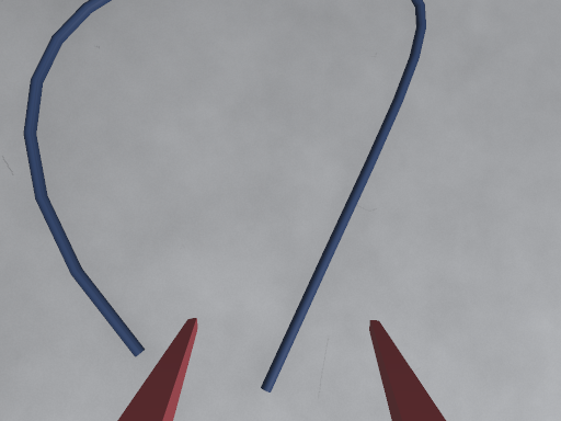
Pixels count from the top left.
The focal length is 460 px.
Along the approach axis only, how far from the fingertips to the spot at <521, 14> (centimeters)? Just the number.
17.7
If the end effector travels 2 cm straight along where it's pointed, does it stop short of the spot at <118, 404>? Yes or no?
Yes.
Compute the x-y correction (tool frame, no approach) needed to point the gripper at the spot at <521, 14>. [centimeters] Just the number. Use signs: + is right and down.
[+15.2, -11.1]
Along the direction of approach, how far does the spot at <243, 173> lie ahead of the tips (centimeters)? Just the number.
10.0
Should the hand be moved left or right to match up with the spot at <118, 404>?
left
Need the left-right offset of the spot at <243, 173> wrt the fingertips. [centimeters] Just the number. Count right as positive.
-2.3
